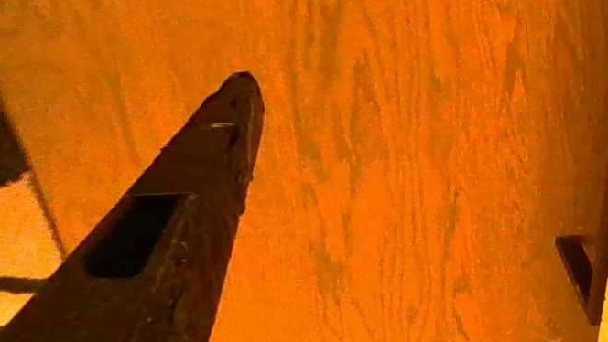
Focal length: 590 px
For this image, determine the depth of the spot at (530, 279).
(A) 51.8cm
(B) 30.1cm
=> A
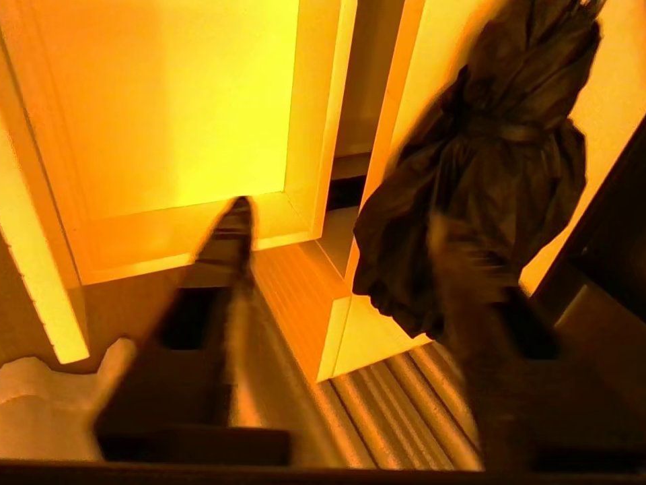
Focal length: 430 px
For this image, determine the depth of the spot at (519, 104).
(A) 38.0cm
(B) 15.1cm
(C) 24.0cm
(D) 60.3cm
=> C
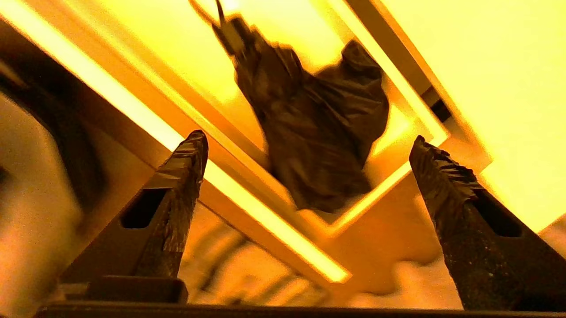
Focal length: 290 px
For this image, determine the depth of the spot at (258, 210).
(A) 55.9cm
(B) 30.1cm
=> B
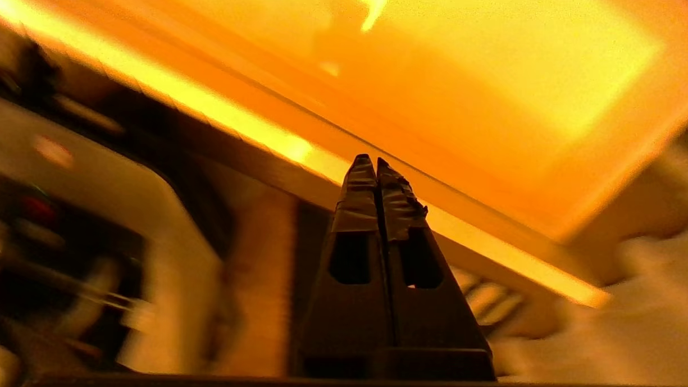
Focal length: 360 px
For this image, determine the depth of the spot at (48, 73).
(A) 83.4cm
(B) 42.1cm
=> B
